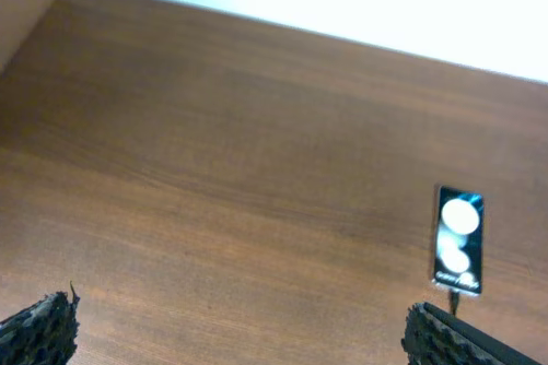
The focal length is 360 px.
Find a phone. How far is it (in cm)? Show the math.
Position in the image: (457, 268)
Edge pixels: (434, 239), (481, 241)
Apparent span = √((481 - 434)² + (241 - 239)²) = 47 px
Real span ≈ 7.4 cm
Distance = focal length × real span / apparent span = 360 × 7.4 / 47 = 56.7 cm
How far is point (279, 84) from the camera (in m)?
0.655
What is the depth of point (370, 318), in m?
0.490
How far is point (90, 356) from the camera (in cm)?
45.6
